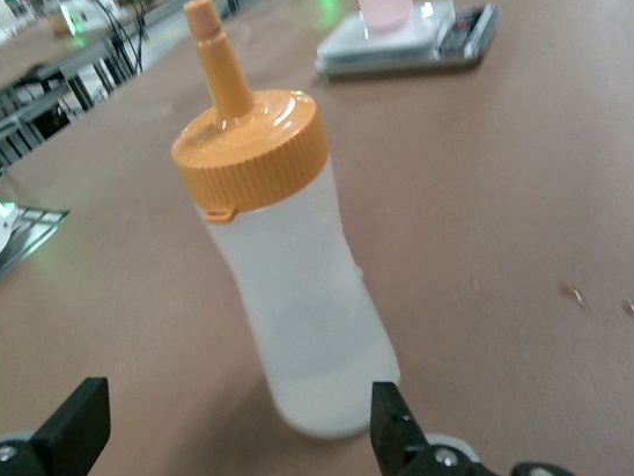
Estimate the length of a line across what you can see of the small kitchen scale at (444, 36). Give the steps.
Real span ~ 20.6 cm
Edge pixels: (321, 42), (494, 31)
Apparent span = sqrt((494 - 321)**2 + (42 - 31)**2) = 173 px
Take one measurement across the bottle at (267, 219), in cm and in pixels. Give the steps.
Real span ~ 4.8 cm
Edge pixels: (215, 241), (334, 192)
Apparent span = sqrt((334 - 215)**2 + (241 - 192)**2) = 129 px
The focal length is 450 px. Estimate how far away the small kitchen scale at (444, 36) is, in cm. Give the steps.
Depth = focal length * real span / apparent span = 450 * 20.6 / 173 = 53.6 cm
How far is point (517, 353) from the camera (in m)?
0.23
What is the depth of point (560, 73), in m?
0.42
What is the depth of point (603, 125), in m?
0.35
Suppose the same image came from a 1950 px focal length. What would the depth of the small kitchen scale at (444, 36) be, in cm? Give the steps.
Depth = focal length * real span / apparent span = 1950 * 20.6 / 173 = 232.2 cm
